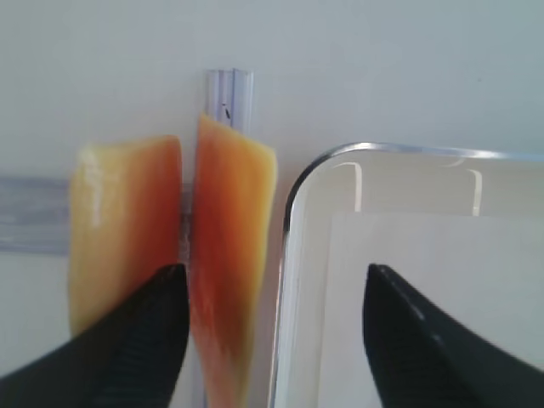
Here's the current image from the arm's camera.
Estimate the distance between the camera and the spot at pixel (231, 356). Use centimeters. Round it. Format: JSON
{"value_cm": 11}
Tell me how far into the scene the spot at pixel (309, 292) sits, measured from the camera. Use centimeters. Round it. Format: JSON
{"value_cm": 20}
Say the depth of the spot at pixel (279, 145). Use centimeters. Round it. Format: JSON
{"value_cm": 18}
